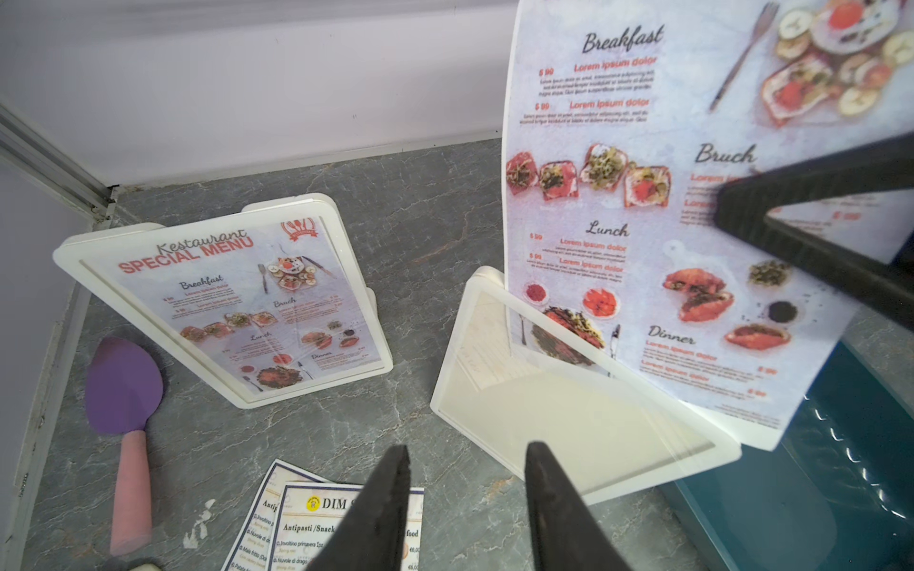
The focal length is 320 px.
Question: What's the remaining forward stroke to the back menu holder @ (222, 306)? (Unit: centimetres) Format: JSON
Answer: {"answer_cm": 15}

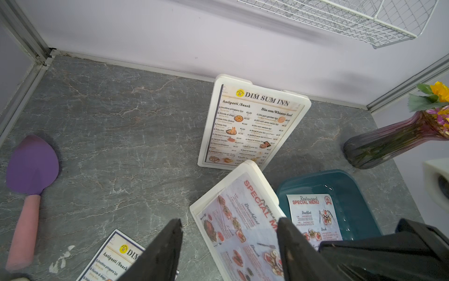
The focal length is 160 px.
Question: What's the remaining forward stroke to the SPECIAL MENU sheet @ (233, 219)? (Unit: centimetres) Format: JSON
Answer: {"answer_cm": 10}

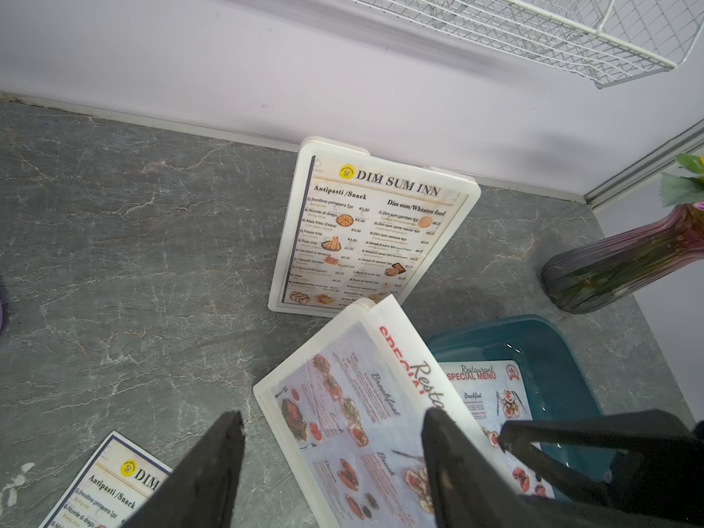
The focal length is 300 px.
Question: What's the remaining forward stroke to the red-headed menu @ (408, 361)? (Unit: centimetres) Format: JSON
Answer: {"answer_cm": 7}

